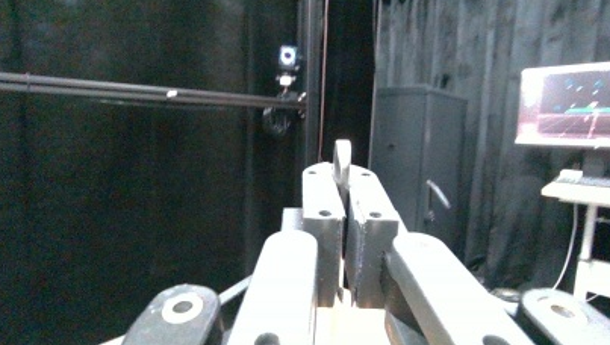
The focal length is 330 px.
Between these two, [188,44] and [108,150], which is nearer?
[108,150]

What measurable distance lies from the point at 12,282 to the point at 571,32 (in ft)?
7.961

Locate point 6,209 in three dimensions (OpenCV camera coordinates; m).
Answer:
(-0.803, 0.100, 0.890)

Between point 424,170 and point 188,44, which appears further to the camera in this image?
point 424,170

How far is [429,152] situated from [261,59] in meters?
0.875

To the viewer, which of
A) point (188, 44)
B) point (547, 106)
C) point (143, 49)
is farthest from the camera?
point (547, 106)

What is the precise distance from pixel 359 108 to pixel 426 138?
337 mm

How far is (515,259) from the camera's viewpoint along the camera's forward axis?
5.881 ft

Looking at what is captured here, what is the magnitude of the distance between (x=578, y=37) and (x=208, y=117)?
1783 mm

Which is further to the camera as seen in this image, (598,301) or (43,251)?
(598,301)

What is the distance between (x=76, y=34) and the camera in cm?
94.9

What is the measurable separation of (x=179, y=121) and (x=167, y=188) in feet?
0.809

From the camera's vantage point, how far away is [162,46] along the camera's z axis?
112.4 cm

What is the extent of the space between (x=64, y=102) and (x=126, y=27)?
299 mm

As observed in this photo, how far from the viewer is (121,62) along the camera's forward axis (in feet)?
3.409

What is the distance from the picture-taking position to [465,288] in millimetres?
58

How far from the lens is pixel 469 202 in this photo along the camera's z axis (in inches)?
76.78

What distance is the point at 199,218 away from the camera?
51.52 inches

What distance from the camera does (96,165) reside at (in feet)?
3.370

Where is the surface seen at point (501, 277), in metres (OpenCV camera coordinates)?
(1.116, 0.597, 1.848)

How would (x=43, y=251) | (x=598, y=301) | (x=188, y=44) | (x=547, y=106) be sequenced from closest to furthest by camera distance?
(x=43, y=251), (x=188, y=44), (x=547, y=106), (x=598, y=301)

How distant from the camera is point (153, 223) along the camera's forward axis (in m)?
1.178

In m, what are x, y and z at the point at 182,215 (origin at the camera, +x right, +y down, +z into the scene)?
(-0.465, 0.164, 1.254)
